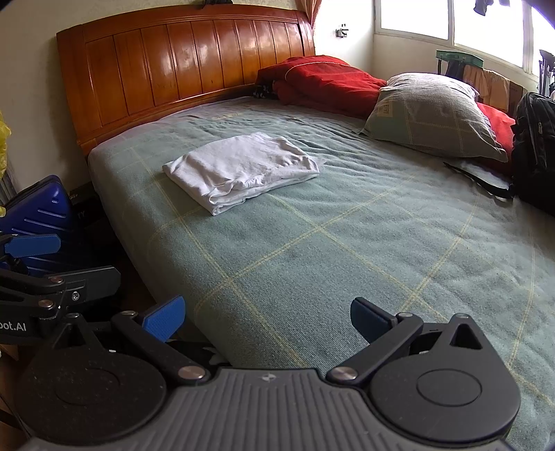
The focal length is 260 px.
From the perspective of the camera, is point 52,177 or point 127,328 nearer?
point 127,328

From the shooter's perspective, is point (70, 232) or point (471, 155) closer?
point (471, 155)

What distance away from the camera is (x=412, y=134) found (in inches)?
23.96

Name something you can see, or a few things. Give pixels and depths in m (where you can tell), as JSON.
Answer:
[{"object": "bunched red quilt", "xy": [323, 82], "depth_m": 0.876}, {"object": "garment", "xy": [243, 170], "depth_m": 0.467}, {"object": "glossy slatted wooden headboard", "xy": [187, 66], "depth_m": 0.946}, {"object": "plump grey-green pillow", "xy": [434, 111], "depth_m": 0.572}, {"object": "ribbed hard-shell blue suitcase", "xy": [35, 208]}]

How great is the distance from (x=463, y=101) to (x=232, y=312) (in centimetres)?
88.4

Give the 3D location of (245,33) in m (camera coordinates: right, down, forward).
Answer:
(-0.122, -1.084, 1.042)

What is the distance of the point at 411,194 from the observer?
1.411 ft

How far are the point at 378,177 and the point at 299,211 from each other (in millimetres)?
219

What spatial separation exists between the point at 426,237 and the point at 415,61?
2427 millimetres

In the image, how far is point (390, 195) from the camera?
1.402 feet

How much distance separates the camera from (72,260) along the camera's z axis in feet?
2.16

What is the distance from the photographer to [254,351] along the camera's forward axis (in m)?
0.24

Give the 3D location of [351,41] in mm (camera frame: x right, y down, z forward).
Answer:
(747, -1762, 1728)

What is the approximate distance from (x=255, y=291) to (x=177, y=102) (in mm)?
1062

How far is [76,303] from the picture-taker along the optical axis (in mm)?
106

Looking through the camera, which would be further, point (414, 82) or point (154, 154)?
point (414, 82)

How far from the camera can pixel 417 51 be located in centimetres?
162.3

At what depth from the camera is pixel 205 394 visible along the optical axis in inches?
1.96
